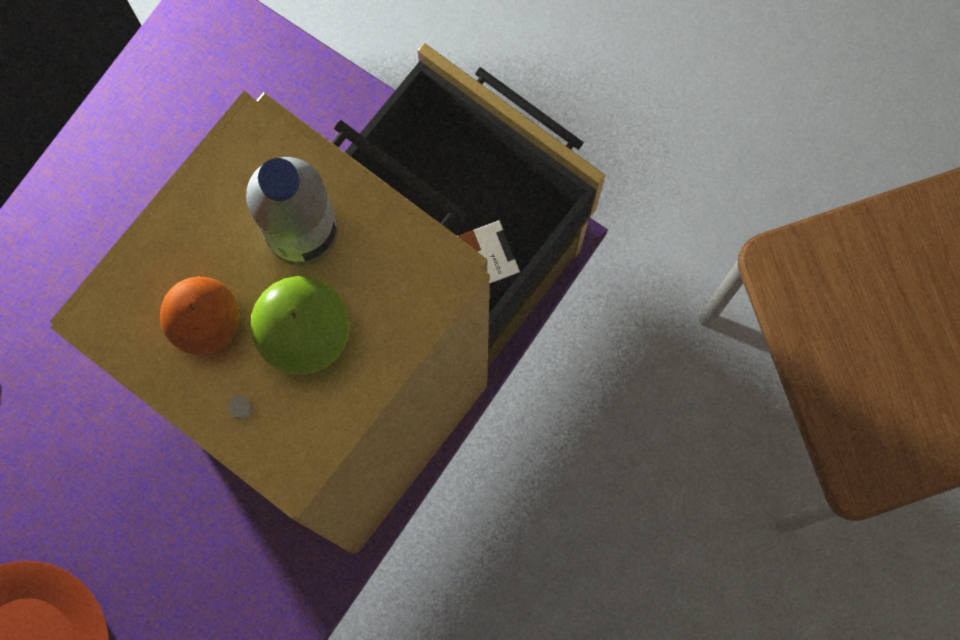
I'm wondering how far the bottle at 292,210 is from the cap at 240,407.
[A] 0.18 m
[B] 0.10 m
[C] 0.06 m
A
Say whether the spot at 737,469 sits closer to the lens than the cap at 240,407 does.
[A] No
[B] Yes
A
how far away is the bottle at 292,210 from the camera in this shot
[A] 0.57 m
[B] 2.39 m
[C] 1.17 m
C
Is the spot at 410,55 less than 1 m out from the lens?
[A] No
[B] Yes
A
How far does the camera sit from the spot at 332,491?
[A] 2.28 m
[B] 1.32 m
B
